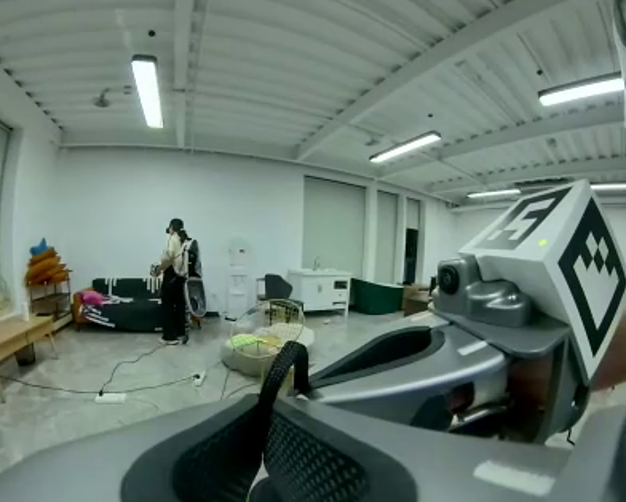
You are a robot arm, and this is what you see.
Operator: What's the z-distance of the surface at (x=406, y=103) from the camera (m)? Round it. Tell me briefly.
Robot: It's about 2.7 meters away.
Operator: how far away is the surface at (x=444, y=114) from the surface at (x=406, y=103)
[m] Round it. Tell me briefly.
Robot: roughly 0.6 meters
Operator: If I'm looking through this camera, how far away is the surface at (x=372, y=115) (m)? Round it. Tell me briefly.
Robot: 3.0 meters or so.
